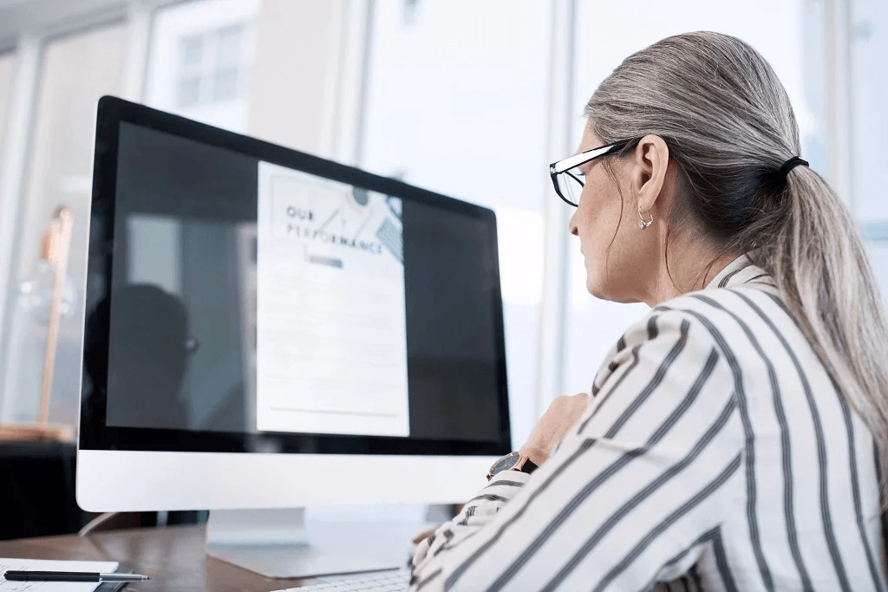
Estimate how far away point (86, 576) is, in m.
0.75
